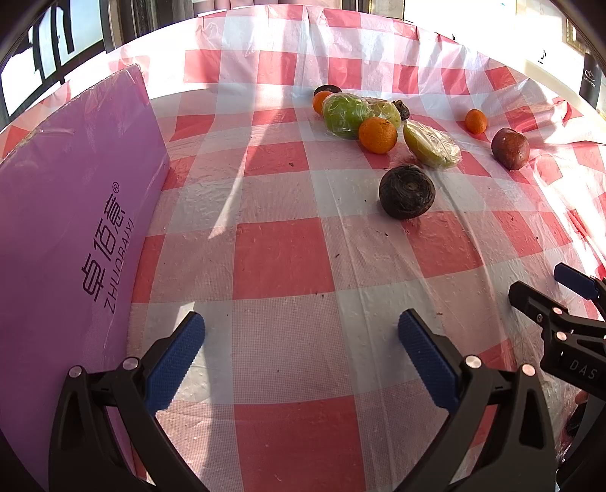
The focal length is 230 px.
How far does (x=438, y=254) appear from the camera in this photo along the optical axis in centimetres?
13.8

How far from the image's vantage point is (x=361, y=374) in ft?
0.322

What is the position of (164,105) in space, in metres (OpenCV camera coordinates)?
(-0.199, -0.210, 0.248)

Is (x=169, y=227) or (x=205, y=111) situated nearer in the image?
(x=169, y=227)

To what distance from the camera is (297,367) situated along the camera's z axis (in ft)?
0.333

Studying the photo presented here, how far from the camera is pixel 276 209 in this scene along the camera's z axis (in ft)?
0.537

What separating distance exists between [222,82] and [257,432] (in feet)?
1.255

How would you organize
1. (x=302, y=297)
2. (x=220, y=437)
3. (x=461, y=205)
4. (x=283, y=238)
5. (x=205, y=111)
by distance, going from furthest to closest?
(x=205, y=111) > (x=461, y=205) > (x=283, y=238) > (x=302, y=297) > (x=220, y=437)

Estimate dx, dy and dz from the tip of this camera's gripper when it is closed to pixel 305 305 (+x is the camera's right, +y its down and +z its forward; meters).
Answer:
(0.002, -0.005, -0.010)

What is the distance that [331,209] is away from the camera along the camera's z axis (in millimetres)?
163

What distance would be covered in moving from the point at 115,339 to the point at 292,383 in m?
0.098

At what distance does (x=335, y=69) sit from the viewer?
0.279 metres

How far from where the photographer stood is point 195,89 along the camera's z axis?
0.836 feet

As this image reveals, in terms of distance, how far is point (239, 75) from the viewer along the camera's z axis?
0.259 meters

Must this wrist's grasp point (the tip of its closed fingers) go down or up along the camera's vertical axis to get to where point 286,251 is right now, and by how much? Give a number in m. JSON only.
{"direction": "up", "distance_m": 0.034}

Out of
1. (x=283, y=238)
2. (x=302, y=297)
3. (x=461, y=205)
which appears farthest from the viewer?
(x=461, y=205)

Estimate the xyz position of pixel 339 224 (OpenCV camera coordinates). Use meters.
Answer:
(0.025, -0.017, 0.154)

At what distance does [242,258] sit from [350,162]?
132 millimetres

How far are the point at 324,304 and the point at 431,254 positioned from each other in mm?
81

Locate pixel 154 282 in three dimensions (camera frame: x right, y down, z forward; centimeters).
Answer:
(-9.5, 2.1, 12.8)

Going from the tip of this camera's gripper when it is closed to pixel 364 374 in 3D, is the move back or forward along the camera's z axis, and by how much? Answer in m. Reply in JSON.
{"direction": "back", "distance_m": 0.032}

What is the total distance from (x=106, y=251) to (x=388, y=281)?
0.159 meters

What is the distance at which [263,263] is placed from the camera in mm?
136

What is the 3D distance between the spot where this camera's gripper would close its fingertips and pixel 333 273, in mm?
28

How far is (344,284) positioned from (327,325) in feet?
0.086

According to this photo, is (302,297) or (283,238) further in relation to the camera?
(283,238)
